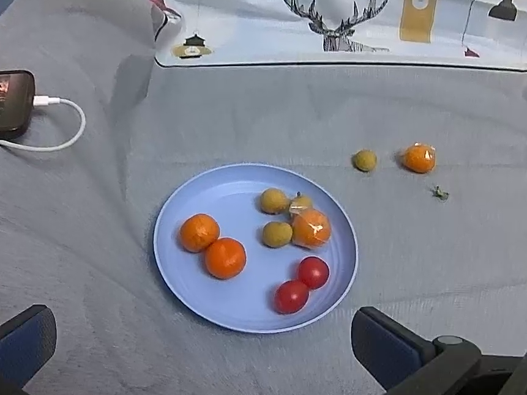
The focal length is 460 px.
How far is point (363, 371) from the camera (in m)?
0.371
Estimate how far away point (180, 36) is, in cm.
70.3
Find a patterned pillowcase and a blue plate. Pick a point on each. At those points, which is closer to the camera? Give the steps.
Patterned pillowcase: pixel (372, 5), depth: about 67.8 cm
Blue plate: pixel (212, 195), depth: about 48.1 cm
Comparison: 48.1 < 67.8
Closer to the camera: blue plate
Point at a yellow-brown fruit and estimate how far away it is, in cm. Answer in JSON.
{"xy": [364, 160], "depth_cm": 52.4}
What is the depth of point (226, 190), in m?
0.487
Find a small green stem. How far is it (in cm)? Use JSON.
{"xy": [440, 192], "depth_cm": 50.1}
